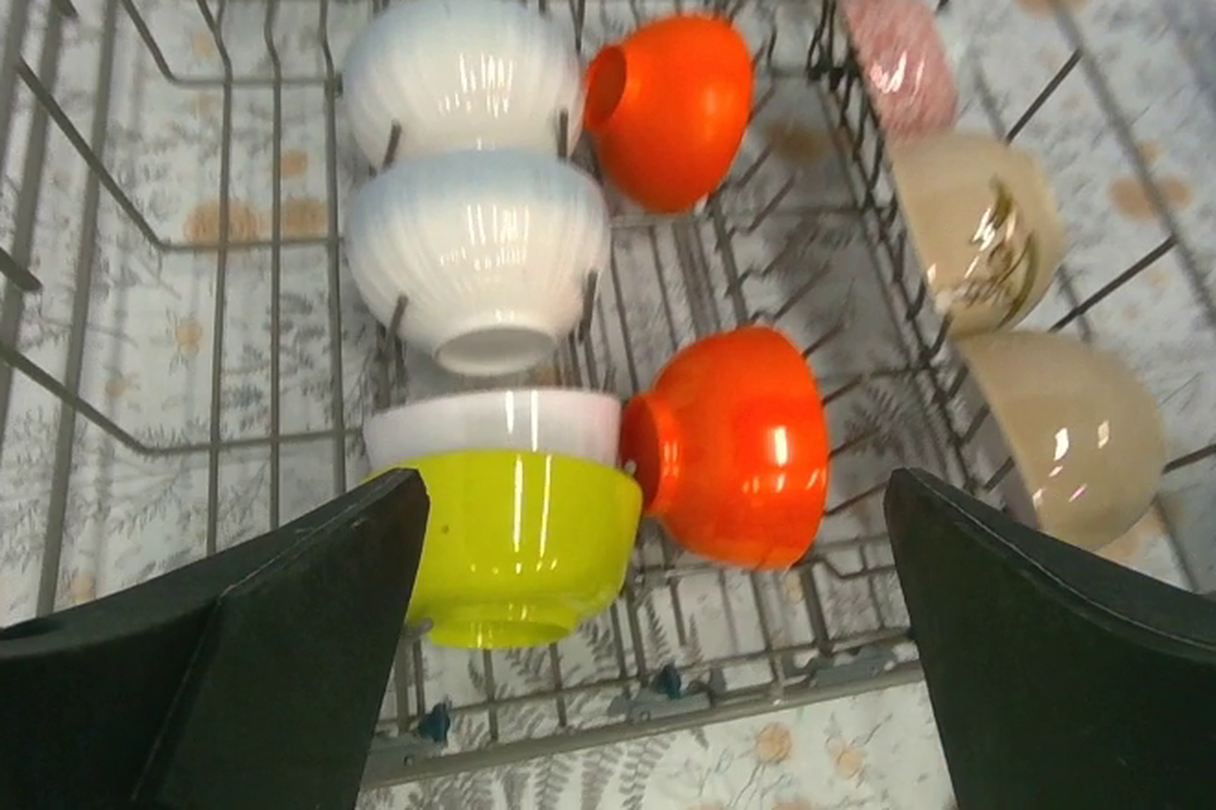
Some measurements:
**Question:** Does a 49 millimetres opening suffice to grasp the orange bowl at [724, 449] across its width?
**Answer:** No.

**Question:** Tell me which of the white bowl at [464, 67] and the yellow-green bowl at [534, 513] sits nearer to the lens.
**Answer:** The yellow-green bowl.

